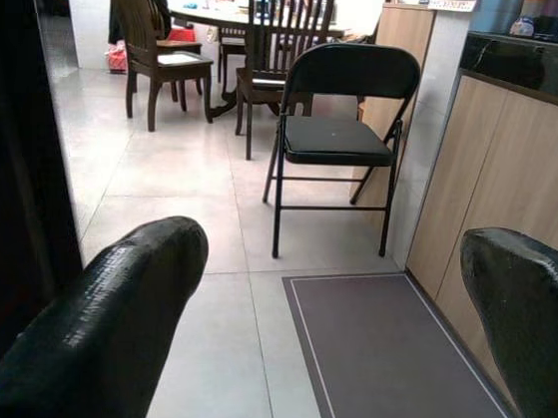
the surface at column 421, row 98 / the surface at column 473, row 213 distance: 16.5 in
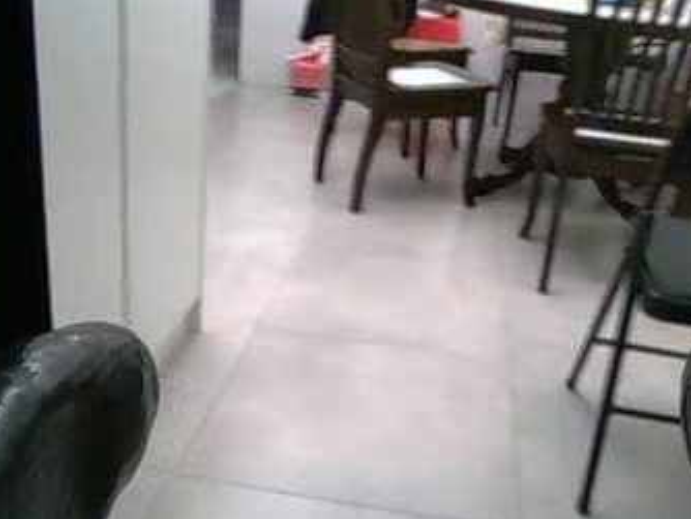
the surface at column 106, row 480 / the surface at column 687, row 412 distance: 2.9 in
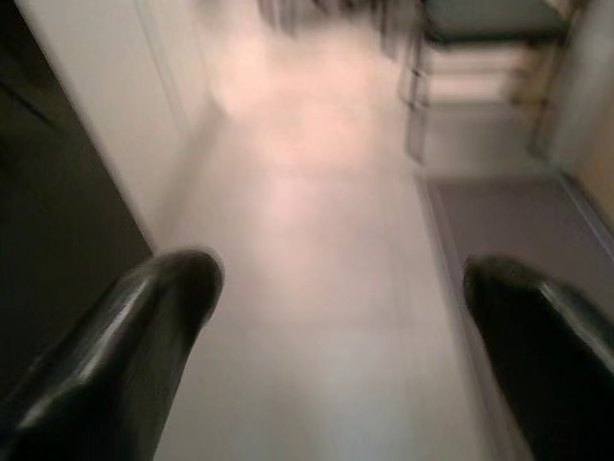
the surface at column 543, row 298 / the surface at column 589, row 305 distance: 0.3 in
